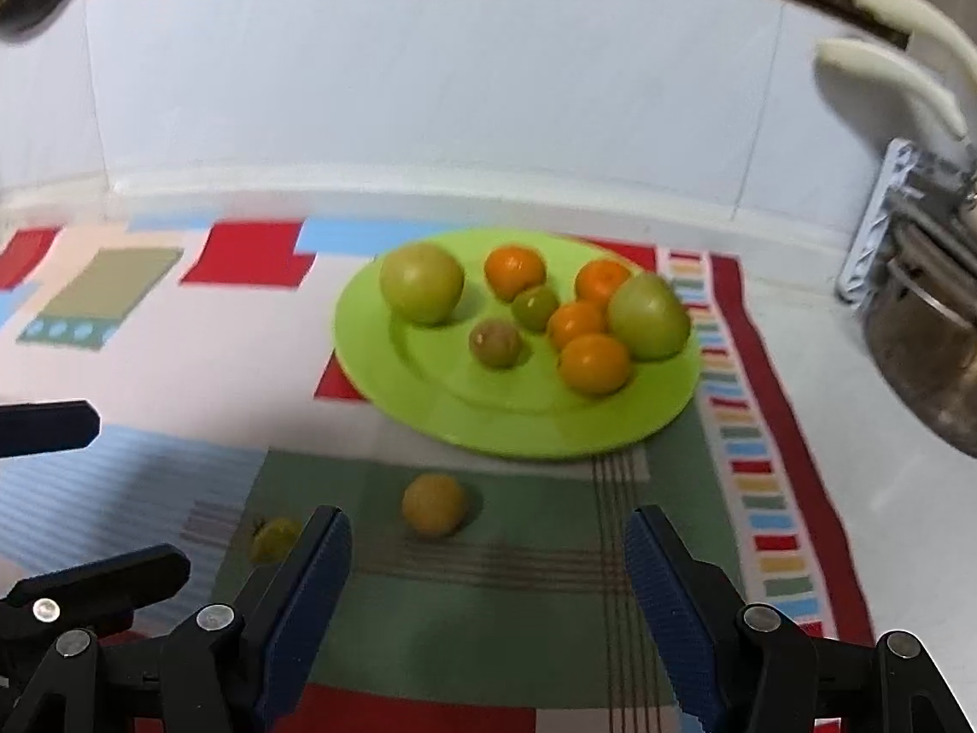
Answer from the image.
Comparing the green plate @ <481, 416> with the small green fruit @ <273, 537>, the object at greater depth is the green plate.
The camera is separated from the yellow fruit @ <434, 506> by 20 cm.
